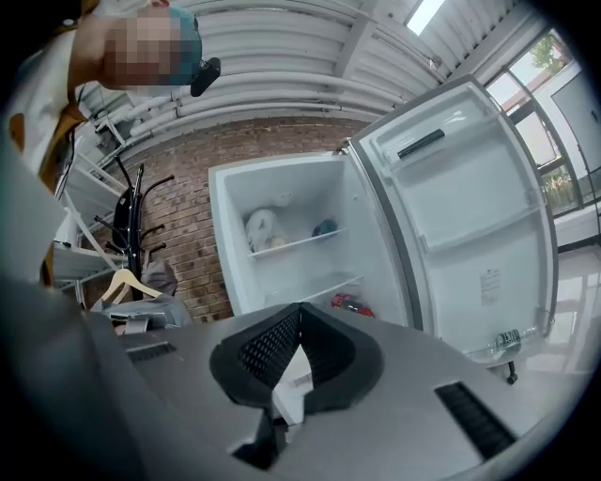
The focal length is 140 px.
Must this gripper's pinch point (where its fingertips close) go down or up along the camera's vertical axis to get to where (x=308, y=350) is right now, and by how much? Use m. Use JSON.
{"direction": "down", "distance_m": 0.036}

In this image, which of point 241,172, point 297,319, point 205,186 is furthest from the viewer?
point 205,186

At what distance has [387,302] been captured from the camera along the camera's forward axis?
43.4 centimetres

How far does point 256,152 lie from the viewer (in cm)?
102.5

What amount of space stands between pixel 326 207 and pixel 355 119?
5.170ft

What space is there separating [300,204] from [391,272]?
49.9 cm

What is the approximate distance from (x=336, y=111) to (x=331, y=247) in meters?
1.54

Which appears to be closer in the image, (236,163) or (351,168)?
(236,163)

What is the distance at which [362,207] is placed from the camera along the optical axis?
45.8 centimetres

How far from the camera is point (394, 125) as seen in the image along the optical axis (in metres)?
0.30

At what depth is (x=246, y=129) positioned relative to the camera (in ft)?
3.48

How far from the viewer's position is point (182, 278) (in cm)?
73.8

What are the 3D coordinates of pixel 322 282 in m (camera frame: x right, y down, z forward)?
(0.115, 0.241, 0.744)

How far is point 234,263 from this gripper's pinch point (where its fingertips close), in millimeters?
264

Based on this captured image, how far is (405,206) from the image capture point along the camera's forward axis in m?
0.31

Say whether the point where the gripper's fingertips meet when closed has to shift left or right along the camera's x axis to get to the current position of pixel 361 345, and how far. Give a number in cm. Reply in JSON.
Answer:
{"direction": "right", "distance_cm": 3.4}

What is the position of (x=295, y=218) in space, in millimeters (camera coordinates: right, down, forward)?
(-35, -112, 819)

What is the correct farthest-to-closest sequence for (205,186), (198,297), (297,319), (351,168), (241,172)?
1. (205,186)
2. (198,297)
3. (351,168)
4. (241,172)
5. (297,319)

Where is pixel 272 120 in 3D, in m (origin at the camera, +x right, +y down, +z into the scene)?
(-0.277, -1.137, 1.141)

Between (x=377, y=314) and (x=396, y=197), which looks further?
(x=377, y=314)

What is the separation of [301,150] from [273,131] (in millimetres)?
331

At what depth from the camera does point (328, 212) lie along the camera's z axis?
684 millimetres

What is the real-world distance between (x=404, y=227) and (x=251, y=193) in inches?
19.43

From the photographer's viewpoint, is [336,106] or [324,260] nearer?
[324,260]

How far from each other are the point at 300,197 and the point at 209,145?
103.1 cm

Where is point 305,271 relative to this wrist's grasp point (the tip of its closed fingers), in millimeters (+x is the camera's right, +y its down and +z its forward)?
(31, 131, 666)

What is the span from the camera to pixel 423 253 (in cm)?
29.9
